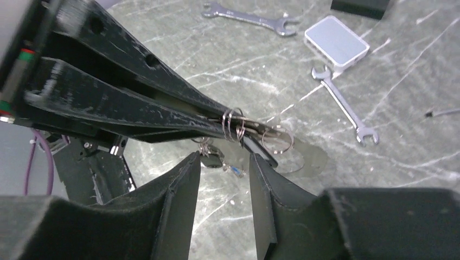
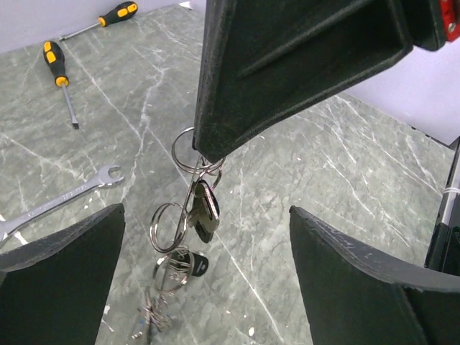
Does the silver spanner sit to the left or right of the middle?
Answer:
left
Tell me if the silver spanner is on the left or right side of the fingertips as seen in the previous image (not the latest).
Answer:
right
